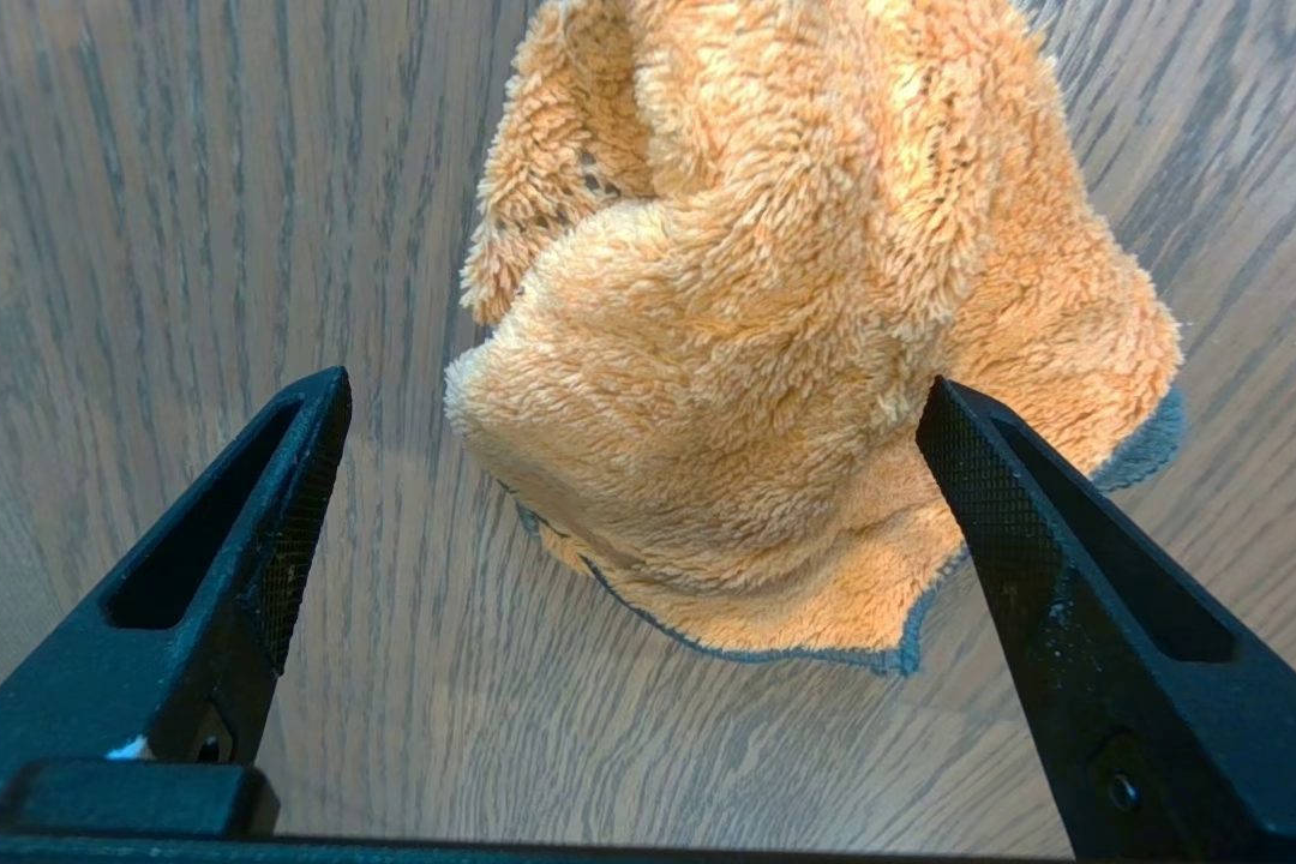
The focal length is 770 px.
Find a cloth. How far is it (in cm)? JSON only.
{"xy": [768, 299], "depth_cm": 9.5}
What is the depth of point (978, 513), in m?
0.102
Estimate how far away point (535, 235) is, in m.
0.112
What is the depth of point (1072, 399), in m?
0.133
